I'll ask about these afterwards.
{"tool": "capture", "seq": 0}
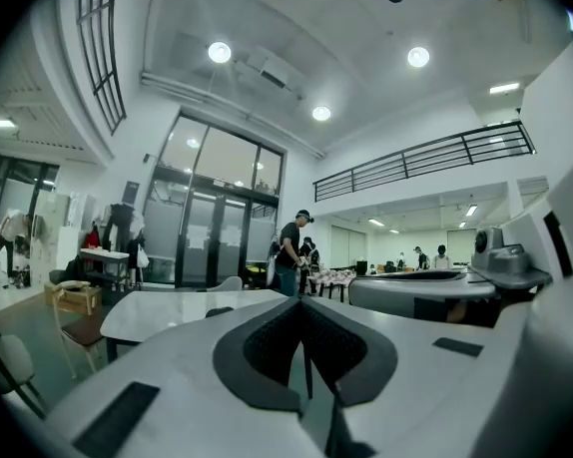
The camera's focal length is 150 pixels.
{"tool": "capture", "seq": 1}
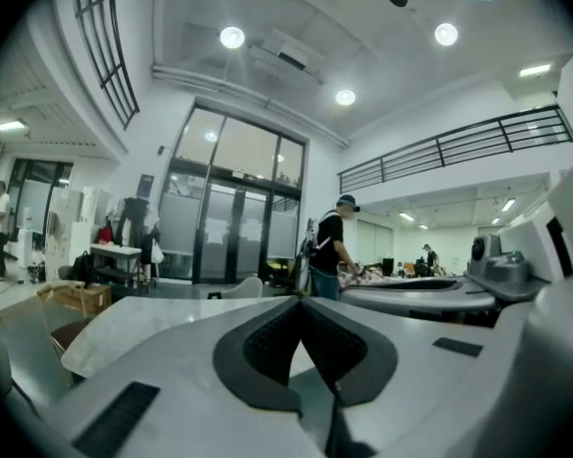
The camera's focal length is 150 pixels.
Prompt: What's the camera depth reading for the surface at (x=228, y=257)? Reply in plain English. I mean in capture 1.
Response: Judging by eye, the surface at (x=228, y=257) is 3.32 m from the camera.

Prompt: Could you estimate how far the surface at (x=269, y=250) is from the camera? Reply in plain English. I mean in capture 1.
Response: Along the camera's viewing axis, the surface at (x=269, y=250) is 3.79 m out.

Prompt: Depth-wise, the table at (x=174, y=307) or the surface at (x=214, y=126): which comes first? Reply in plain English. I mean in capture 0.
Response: For the table at (x=174, y=307) versus the surface at (x=214, y=126), closer to the camera is the table at (x=174, y=307).

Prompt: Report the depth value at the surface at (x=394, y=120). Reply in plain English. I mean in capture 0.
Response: The estimated depth of the surface at (x=394, y=120) from the camera is 2.88 m.

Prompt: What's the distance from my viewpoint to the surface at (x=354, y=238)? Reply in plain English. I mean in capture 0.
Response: The distance between the lens and the surface at (x=354, y=238) is 6.42 m.

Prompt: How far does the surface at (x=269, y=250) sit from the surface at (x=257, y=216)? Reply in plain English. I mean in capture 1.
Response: Measured point to point, the surface at (x=257, y=216) and the surface at (x=269, y=250) are 0.90 m apart.

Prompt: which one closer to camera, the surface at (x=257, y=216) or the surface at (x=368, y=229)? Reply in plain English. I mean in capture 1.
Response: Looking at the surface at (x=257, y=216) and the surface at (x=368, y=229), what sits nearer the lens is the surface at (x=257, y=216).

